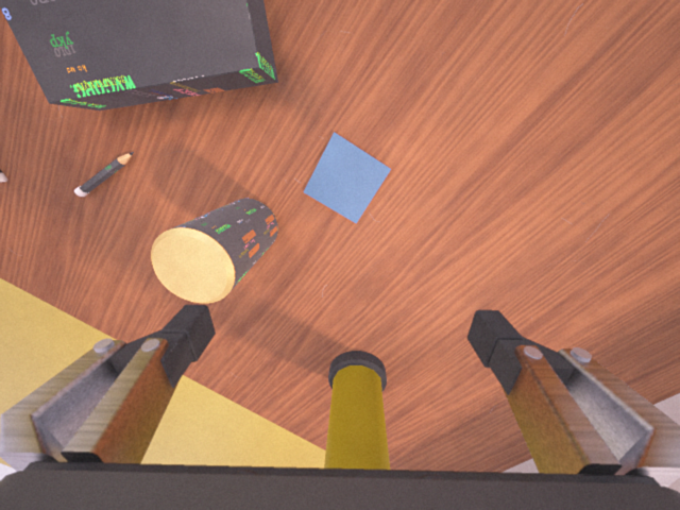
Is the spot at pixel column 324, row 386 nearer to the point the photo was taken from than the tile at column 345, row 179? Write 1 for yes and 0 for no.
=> 0
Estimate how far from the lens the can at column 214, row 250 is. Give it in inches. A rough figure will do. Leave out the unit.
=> 7
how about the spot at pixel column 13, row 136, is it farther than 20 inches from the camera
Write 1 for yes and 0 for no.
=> 0
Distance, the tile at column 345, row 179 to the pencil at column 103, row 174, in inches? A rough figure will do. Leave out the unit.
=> 11
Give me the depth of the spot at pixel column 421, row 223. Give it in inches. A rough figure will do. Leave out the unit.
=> 11
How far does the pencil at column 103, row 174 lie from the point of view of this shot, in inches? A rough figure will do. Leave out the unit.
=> 11
